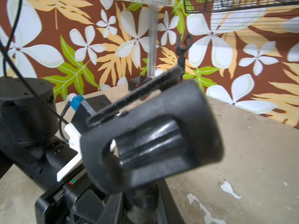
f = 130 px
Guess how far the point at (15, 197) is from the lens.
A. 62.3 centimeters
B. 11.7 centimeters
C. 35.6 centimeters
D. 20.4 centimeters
D.

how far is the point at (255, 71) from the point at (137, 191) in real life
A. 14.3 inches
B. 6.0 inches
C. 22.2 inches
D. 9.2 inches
C.

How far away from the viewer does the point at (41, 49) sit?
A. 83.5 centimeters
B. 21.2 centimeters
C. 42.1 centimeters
C.

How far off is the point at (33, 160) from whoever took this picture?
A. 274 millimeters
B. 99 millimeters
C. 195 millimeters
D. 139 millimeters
D.

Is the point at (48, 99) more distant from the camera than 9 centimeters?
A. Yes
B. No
A.

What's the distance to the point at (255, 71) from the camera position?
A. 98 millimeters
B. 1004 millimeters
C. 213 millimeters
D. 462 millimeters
D.

